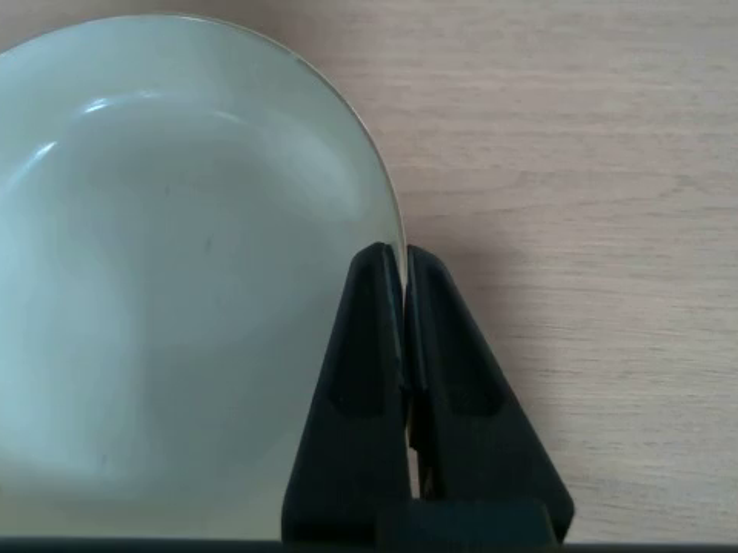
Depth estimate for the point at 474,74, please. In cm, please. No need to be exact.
15
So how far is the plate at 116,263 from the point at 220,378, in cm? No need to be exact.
5
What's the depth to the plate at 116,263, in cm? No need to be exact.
15
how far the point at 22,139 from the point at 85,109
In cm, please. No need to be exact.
2
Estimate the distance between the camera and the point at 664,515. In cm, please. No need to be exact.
12
